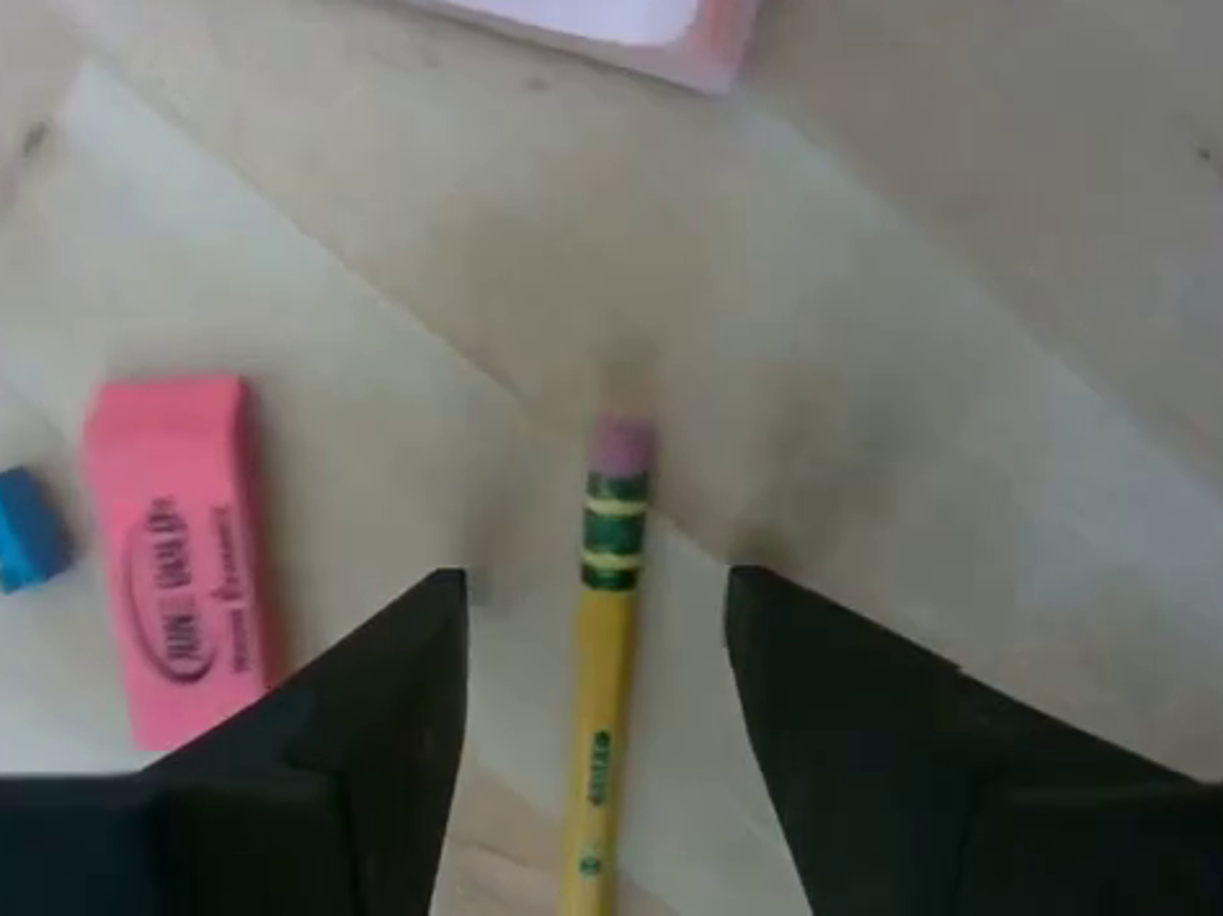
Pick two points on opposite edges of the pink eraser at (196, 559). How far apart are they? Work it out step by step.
Physical size ≈ 2.0 cm
Edge pixels: (105, 569), (267, 553)
Size in pixels = √((267 − 105)² + (569 − 553)²) = 163 px
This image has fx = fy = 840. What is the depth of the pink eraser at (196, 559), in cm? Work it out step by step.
Distance from the camera = focal length × physical size / size in pixels = 840 × 2.0 / 163 = 10.3 cm
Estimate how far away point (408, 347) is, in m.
0.101
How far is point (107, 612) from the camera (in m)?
0.111
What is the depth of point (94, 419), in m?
0.104
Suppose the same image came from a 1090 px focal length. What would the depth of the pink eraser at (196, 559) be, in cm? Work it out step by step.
Distance from the camera = focal length × physical size / size in pixels = 1090 × 2.0 / 163 = 13.4 cm
